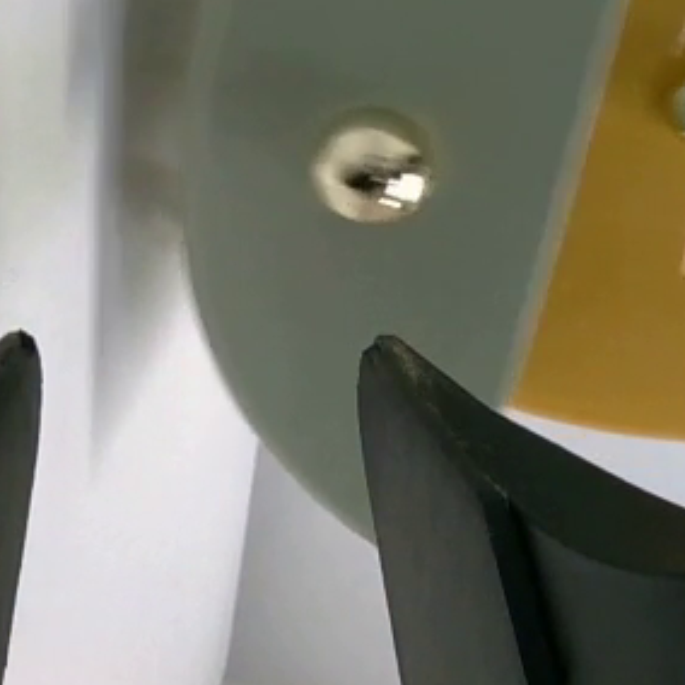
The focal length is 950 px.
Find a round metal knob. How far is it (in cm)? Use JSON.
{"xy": [370, 167], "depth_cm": 17.8}
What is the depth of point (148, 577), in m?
0.355
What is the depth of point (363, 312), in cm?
19.5
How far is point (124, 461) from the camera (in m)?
0.283
